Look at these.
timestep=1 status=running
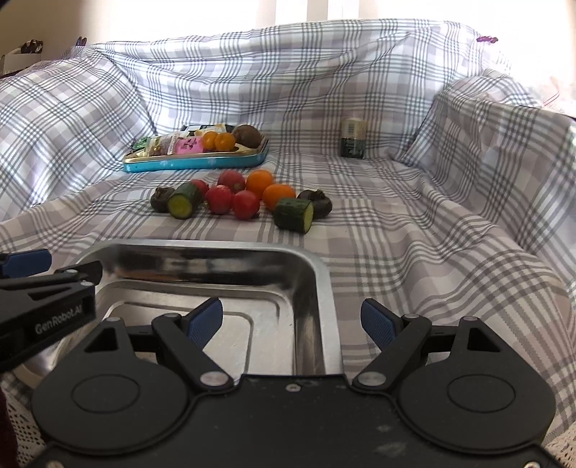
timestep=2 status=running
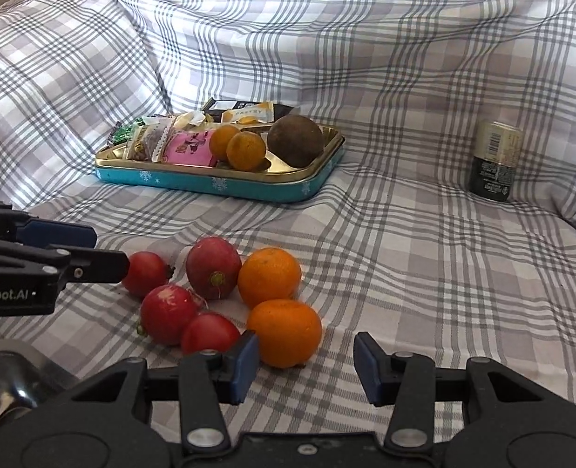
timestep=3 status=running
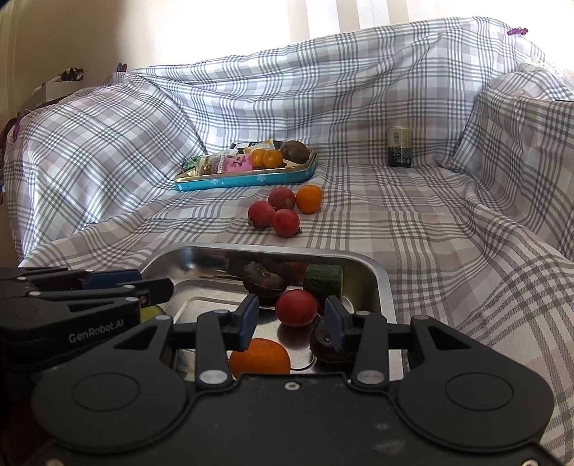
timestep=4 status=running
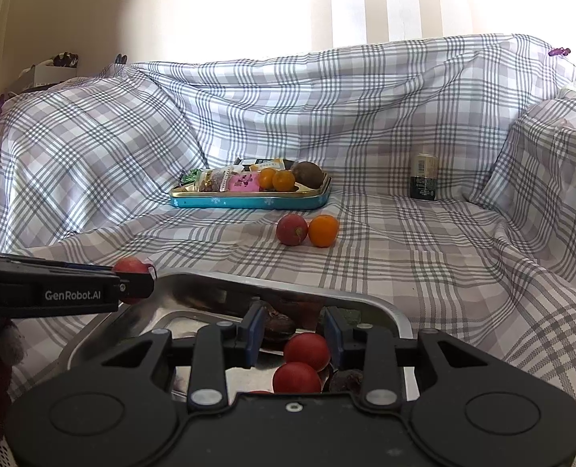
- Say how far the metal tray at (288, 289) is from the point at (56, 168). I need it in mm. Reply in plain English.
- distance from the metal tray at (288, 289) to the point at (56, 168) is roughly 463 mm
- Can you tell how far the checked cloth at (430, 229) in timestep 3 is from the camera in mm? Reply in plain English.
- The camera depth at the checked cloth at (430, 229) in timestep 3 is 303 mm.
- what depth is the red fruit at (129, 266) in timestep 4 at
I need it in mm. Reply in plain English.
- The red fruit at (129, 266) in timestep 4 has a depth from the camera of 181 mm.
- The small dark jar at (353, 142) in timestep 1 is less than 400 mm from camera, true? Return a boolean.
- False
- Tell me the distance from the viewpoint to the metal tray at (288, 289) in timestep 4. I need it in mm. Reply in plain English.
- Looking through the camera, the metal tray at (288, 289) in timestep 4 is about 264 mm away.
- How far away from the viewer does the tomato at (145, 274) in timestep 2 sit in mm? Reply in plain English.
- The distance between the camera and the tomato at (145, 274) in timestep 2 comes out to 218 mm.
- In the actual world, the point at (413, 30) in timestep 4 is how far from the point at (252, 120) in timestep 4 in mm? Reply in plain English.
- The point at (252, 120) in timestep 4 lies at a distance from the point at (413, 30) in timestep 4 of about 434 mm.
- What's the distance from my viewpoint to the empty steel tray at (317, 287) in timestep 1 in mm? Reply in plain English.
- The empty steel tray at (317, 287) in timestep 1 appears at a camera distance of 196 mm.
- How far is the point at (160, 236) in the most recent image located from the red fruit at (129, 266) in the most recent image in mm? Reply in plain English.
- The point at (160, 236) in the most recent image and the red fruit at (129, 266) in the most recent image sit about 239 mm from each other.
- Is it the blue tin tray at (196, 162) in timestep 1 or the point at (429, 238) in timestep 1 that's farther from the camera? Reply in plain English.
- Of the two, the blue tin tray at (196, 162) in timestep 1 and the point at (429, 238) in timestep 1, the farther is the blue tin tray at (196, 162) in timestep 1.
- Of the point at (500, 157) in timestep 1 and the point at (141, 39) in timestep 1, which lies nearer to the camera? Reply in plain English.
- Comparing how far the point at (500, 157) in timestep 1 and the point at (141, 39) in timestep 1 are from the camera, the nearer is the point at (500, 157) in timestep 1.
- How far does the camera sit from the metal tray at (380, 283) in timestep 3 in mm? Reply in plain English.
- The metal tray at (380, 283) in timestep 3 is at a depth of 228 mm.
